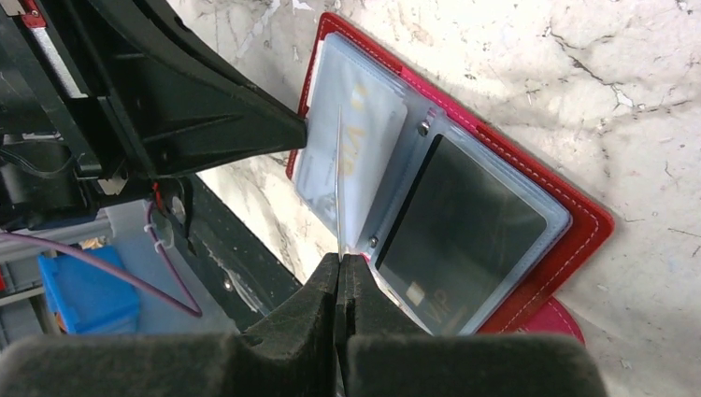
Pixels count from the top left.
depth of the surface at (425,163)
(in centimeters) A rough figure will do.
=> 17cm
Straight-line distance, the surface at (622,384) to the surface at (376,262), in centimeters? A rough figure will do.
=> 11cm
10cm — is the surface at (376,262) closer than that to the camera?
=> no
